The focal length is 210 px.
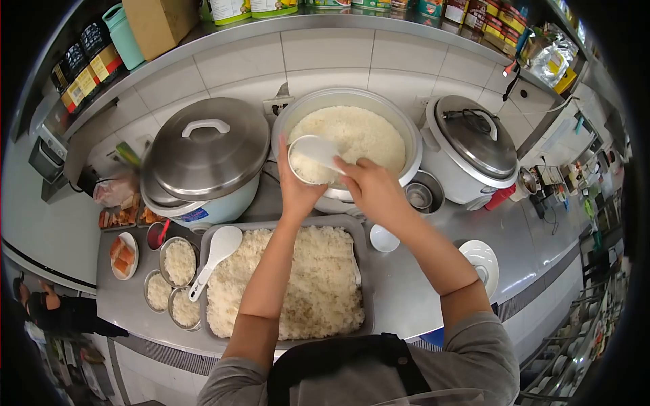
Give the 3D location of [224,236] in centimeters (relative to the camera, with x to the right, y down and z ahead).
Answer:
(-28.0, 8.1, 56.1)

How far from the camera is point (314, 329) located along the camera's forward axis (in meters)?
0.511

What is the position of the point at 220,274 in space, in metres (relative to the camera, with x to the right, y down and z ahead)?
(-0.285, 0.188, 0.525)

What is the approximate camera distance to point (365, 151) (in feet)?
2.046

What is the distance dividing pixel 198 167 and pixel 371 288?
596 millimetres

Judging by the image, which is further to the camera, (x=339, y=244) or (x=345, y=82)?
(x=345, y=82)

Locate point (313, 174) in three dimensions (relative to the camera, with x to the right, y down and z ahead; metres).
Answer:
(-0.014, -0.066, 0.393)

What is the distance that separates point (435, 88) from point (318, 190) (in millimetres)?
763

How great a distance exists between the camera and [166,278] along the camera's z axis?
1.774 feet

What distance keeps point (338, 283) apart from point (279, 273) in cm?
23.2

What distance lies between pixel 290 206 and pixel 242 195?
0.365m

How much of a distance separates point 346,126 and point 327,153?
1.051 feet

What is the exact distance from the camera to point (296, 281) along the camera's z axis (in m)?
0.577

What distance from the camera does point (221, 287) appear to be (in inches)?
19.49

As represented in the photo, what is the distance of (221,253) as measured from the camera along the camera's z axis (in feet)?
1.780

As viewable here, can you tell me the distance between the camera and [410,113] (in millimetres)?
822

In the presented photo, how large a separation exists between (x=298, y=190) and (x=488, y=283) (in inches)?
30.19

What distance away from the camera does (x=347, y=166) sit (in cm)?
34.0

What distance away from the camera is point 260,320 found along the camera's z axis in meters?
0.340

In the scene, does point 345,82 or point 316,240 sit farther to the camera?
point 345,82
